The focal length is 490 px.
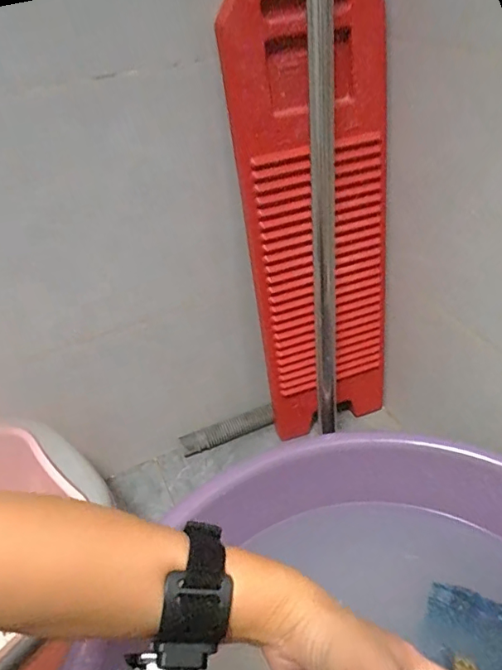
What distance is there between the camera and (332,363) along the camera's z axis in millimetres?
585

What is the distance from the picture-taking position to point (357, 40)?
0.526 meters

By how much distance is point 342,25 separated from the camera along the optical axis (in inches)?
20.05

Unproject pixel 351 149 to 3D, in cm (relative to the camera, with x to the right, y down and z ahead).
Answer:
(12.3, -22.5, 59.7)

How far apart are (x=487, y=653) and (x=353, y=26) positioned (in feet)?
2.168

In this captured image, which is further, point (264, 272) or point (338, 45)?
point (264, 272)

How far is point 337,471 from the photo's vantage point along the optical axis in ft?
1.906

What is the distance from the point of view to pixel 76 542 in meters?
0.243

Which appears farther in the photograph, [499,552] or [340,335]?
[340,335]

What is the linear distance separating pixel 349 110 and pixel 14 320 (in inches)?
19.17

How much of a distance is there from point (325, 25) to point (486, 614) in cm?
59.2

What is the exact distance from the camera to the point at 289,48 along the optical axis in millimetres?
531

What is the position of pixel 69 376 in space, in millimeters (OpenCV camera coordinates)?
(-268, 62, 741)

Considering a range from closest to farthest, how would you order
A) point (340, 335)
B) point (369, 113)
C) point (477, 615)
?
point (477, 615), point (369, 113), point (340, 335)

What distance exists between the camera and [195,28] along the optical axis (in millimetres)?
476

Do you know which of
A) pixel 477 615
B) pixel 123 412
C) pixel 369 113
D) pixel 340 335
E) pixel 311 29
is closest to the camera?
pixel 311 29

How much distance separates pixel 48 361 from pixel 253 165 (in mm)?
401

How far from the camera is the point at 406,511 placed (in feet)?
1.881

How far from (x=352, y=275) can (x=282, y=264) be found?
0.107 metres

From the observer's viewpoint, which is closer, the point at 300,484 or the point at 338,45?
the point at 338,45

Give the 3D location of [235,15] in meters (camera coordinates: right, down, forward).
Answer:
(-0.014, -0.301, 0.471)

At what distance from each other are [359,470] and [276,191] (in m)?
0.348

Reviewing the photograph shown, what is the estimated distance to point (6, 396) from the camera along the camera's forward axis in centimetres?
73.3
